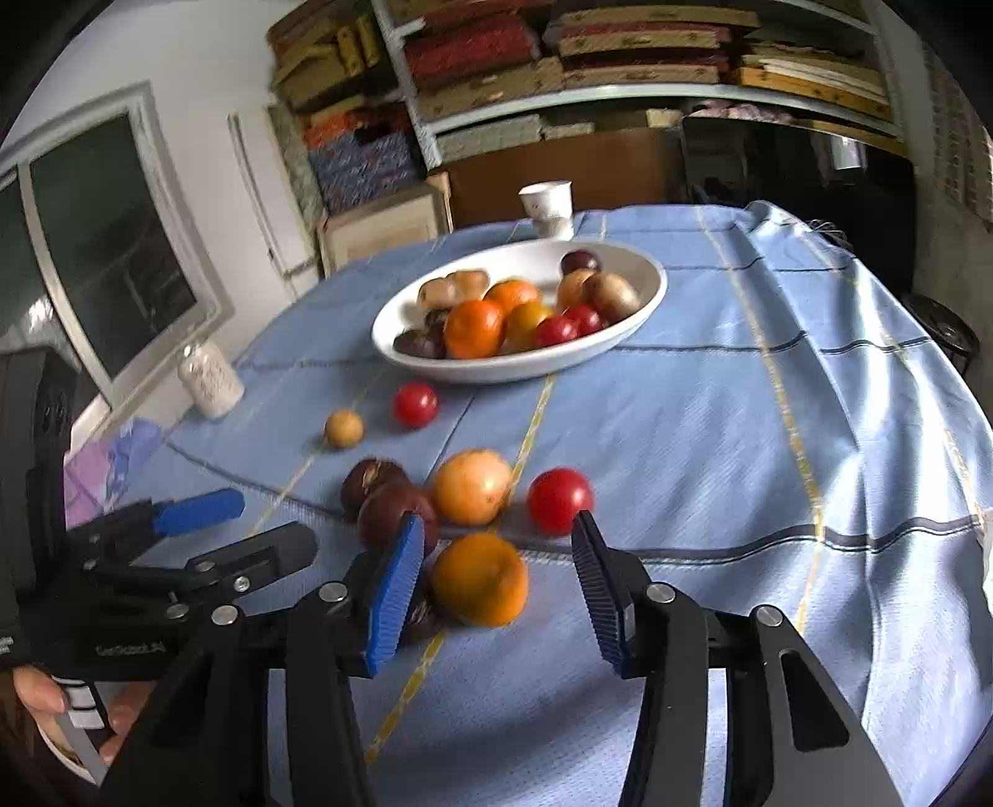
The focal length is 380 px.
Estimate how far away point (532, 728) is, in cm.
10.6
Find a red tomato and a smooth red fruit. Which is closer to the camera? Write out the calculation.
Red tomato: at (560, 491), depth ≈ 16.2 cm
Smooth red fruit: at (557, 329), depth ≈ 23.1 cm
Comparison: 16.2 < 23.1
Closer: red tomato
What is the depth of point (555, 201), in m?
0.465
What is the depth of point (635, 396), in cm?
23.0
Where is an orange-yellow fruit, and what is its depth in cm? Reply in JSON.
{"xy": [481, 575], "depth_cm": 13.5}
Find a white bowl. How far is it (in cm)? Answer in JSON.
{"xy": [532, 262], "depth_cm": 40.2}
